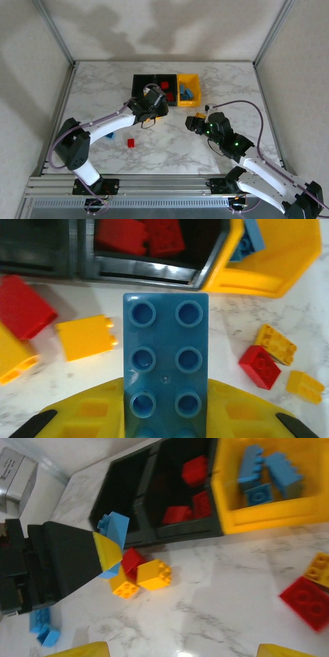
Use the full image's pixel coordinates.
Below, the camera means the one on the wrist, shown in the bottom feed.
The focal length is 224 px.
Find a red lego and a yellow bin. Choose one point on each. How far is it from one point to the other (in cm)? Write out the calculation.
Red lego: pixel (312, 601), depth ≈ 21.4 cm
Yellow bin: pixel (273, 515), depth ≈ 25.6 cm
Offset in the image plane ≈ 9.5 cm
Depth offset = 25.6 - 21.4 = 4.2 cm
Total distance = sqrt(offset in the image plane^2 + depth offset^2) = sqrt(9.5^2 + 4.2^2) = 10.4 cm
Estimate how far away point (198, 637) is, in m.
0.28
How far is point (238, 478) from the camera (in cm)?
31.3
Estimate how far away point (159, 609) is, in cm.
33.1
